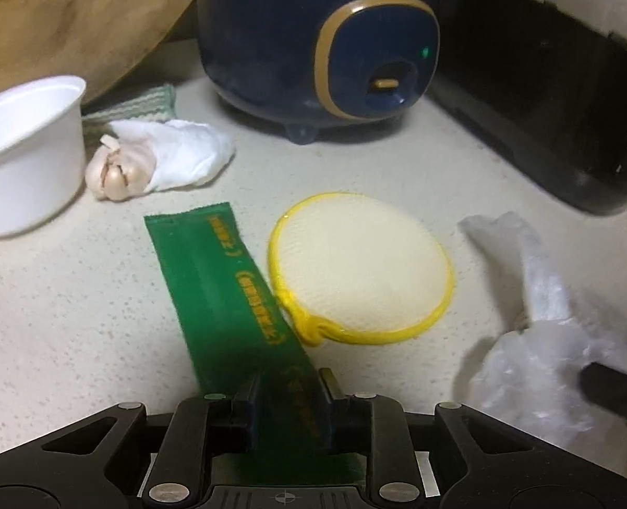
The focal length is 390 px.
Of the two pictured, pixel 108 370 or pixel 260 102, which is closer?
pixel 108 370

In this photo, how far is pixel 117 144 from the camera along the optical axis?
249 millimetres

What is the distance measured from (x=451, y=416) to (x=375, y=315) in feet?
0.35

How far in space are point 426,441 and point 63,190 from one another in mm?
278

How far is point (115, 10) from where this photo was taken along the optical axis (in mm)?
288

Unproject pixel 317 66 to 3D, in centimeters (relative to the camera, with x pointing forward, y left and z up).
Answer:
(25.1, -0.5, 13.1)

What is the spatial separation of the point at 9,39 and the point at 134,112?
17.2 centimetres

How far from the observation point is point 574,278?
0.812 feet

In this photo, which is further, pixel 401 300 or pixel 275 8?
pixel 275 8

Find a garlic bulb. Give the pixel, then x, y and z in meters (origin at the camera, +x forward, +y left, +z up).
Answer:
[118, 170], at (0.245, 0.134, 0.061)

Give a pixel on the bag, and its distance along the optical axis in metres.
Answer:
[543,316], 0.160 metres

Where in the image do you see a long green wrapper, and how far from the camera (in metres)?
[220, 280], 0.204 metres

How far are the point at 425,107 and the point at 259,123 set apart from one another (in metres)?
0.20

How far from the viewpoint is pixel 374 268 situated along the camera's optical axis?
21.8 centimetres

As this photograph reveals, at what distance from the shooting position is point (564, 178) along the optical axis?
294 mm

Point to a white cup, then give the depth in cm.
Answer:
[16,160], 19.6 cm

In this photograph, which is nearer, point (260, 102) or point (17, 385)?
point (17, 385)

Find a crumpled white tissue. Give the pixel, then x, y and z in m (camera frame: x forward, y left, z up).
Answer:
(189, 154), at (0.263, 0.087, 0.072)

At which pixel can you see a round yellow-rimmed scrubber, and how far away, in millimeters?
[361, 264], 218 millimeters

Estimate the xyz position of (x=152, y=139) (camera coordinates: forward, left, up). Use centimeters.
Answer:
(26.5, 11.7, 8.7)

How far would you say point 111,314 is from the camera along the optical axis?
0.637ft

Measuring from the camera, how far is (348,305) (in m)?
0.20

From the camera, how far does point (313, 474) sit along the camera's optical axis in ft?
0.45
